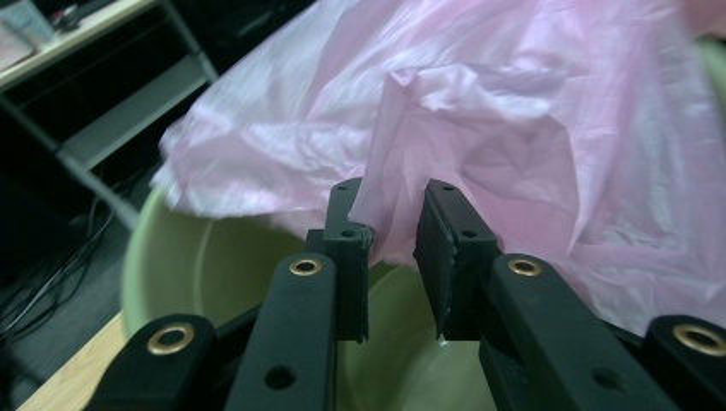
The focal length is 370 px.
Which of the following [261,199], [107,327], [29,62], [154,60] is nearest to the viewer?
[261,199]

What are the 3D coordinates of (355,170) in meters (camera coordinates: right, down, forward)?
(-0.002, -0.011, 0.118)

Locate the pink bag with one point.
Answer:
(514,129)

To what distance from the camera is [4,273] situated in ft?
4.714

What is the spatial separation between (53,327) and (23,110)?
836mm

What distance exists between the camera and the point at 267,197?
0.129 m

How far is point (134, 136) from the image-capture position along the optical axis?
185.5 centimetres

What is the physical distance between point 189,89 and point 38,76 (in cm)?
56.6

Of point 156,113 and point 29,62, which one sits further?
point 156,113

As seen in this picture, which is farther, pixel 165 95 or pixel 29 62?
pixel 165 95

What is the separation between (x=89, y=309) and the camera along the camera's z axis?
4.474 feet

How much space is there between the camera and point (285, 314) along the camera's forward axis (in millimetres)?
60

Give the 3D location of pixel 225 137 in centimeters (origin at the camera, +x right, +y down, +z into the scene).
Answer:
(-5.1, -2.5, 13.8)

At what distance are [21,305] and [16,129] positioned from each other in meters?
0.697

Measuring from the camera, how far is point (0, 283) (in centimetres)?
160.1

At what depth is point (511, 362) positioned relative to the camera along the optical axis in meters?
0.066

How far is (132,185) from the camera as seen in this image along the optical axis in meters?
1.841

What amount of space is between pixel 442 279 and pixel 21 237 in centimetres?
180.3
